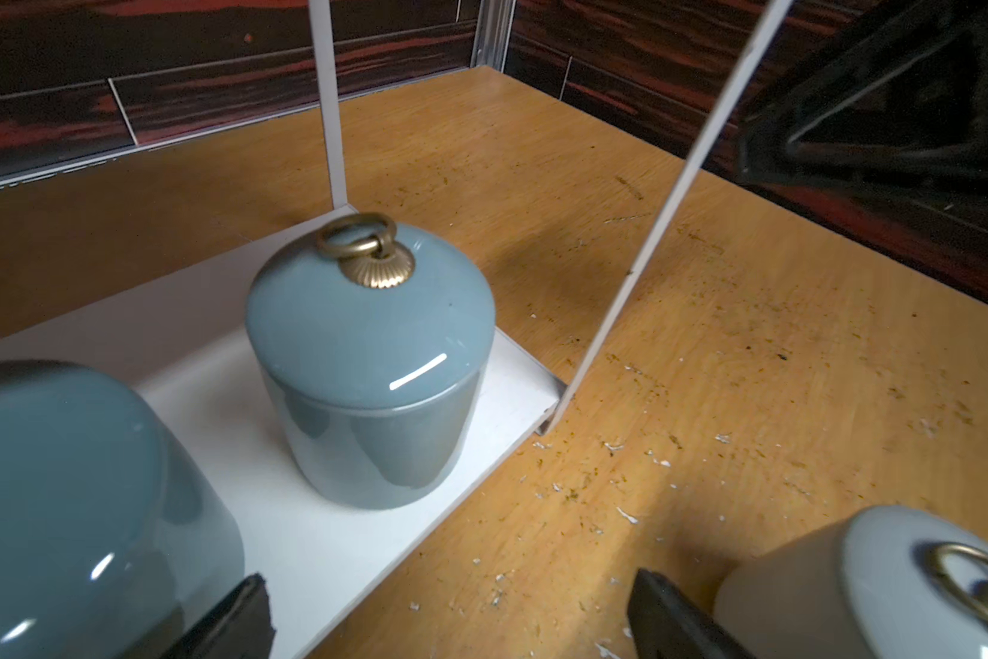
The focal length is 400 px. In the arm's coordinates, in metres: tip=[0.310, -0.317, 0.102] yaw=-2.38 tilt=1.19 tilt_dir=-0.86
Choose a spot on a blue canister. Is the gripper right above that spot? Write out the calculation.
Blue canister: pixel (369, 303)
Going straight down, the gripper lands at: (418, 656)
Error right in the picture ≈ -0.025 m
Error up in the picture ≈ 0.057 m
Picture right, in the arm's axes = (cos(yaw), sin(yaw)) = (cos(-2.38), sin(-2.38)) = (-0.724, -0.690)
Picture up, in the arm's axes = (-sin(yaw), cos(yaw)) = (0.690, -0.724)
Move = error right × picture right + error up × picture up = -0.025 × (-0.724, -0.690) + 0.057 × (0.690, -0.724) = (0.057, -0.024) m
New position = tip + move = (0.310, -0.317) + (0.057, -0.024) = (0.367, -0.341) m
Distance to move = √(0.057² + (-0.024)²) = 0.062 m
Lined up (within 0.02 m)? 0.062 ≥ 0.02, so no
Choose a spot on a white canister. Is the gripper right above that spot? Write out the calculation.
White canister: pixel (868, 610)
Going straight down, the gripper lands at: (418, 656)
Error right in the picture ≈ 0.129 m
Error up in the picture ≈ 0.002 m
Picture right, in the arm's axes = (cos(yaw), sin(yaw)) = (cos(-2.38), sin(-2.38)) = (-0.724, -0.690)
Picture up, in the arm's axes = (-sin(yaw), cos(yaw)) = (0.690, -0.724)
Move = error right × picture right + error up × picture up = 0.129 × (-0.724, -0.690) + 0.002 × (0.690, -0.724) = (-0.092, -0.090) m
New position = tip + move = (0.310, -0.317) + (-0.092, -0.090) = (0.218, -0.407) m
Distance to move = √((-0.092)² + (-0.090)²) = 0.129 m
Lined up (within 0.02 m)? 0.129 ≥ 0.02, so no
